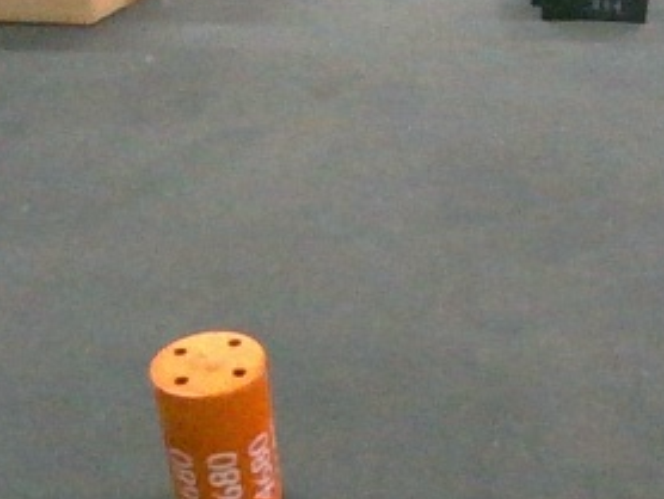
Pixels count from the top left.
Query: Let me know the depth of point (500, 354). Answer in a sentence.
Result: Relative to the camera, point (500, 354) sits at a depth of 532 millimetres.
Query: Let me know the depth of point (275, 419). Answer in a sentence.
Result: Relative to the camera, point (275, 419) sits at a depth of 484 millimetres.
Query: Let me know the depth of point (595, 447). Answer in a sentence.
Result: Relative to the camera, point (595, 447) sits at a depth of 452 millimetres.
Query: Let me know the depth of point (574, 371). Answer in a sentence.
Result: Relative to the camera, point (574, 371) sits at a depth of 514 millimetres.
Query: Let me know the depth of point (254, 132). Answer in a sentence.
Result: Relative to the camera, point (254, 132) sits at a depth of 884 millimetres.
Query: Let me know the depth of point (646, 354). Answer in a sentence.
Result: Relative to the camera, point (646, 354) sits at a depth of 528 millimetres.
